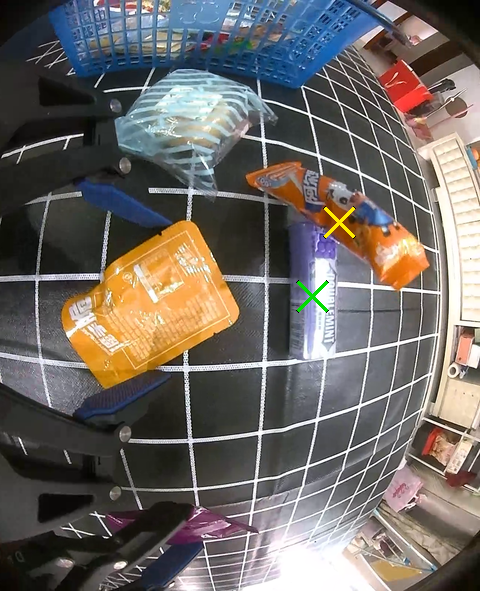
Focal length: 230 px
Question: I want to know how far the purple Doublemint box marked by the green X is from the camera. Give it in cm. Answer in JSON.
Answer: {"answer_cm": 11.3}

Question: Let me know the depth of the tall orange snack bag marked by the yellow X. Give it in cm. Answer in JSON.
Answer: {"answer_cm": 8.5}

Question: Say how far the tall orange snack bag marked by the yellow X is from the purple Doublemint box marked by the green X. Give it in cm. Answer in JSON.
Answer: {"answer_cm": 4.2}

